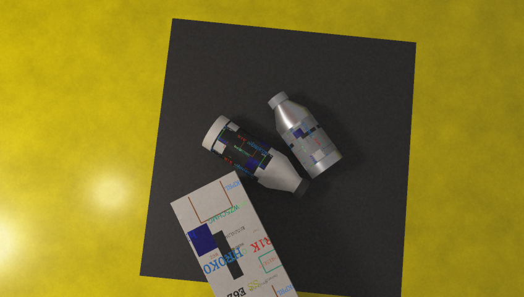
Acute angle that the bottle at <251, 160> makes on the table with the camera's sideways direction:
33°
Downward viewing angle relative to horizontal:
82°
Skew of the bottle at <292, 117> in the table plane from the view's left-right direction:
54°
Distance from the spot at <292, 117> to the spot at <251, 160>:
3 inches
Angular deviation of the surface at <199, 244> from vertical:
90°
